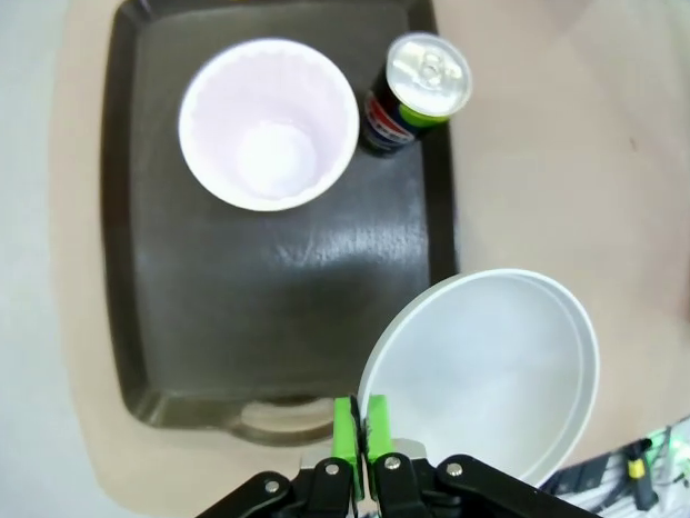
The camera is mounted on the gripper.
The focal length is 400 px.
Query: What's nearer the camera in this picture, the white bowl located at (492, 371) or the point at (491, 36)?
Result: the white bowl located at (492, 371)
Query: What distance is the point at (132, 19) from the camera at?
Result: about 28.6 cm
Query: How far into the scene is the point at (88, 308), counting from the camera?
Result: about 30.4 cm
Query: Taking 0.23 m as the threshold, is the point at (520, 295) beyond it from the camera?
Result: no
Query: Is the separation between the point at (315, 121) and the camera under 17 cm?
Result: no
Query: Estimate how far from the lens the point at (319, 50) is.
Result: about 31.4 cm
